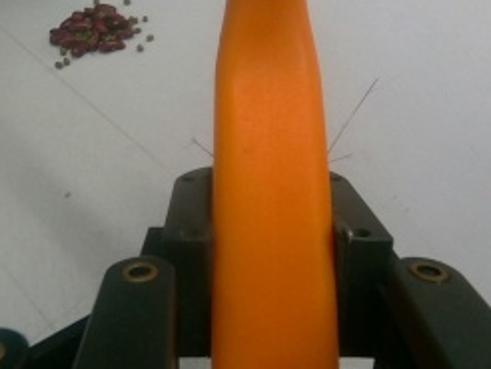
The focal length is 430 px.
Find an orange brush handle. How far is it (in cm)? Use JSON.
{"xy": [276, 356], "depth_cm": 7.4}
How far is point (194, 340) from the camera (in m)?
0.08
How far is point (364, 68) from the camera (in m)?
0.28
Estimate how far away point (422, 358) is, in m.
0.06
